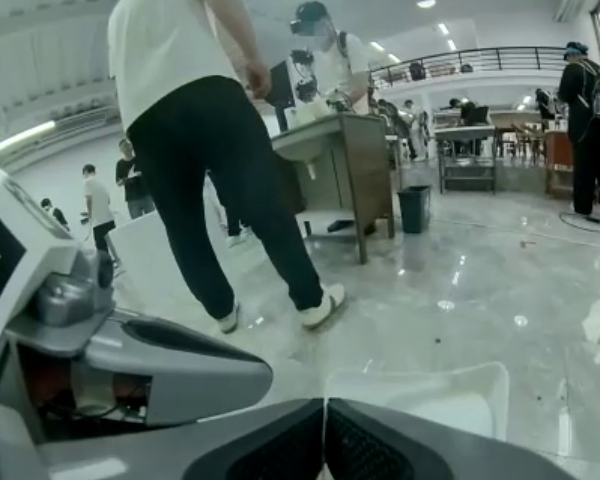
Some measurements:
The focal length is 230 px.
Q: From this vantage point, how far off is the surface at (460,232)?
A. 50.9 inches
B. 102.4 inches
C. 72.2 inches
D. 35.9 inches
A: A
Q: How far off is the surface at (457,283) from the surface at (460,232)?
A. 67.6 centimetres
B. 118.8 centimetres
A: A
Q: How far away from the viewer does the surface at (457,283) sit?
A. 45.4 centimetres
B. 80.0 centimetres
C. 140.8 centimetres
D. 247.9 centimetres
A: B
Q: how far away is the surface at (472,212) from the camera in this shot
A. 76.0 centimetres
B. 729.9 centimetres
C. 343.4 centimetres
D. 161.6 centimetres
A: D
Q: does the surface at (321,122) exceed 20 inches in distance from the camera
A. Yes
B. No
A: A
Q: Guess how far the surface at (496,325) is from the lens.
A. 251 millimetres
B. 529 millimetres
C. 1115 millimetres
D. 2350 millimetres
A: B
